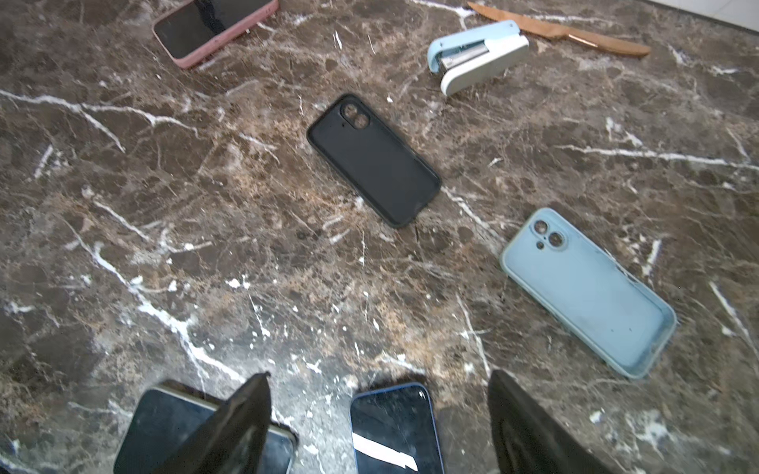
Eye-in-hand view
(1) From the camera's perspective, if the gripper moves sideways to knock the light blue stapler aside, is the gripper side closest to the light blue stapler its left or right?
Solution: right
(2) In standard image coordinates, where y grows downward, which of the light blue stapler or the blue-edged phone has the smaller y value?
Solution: the light blue stapler
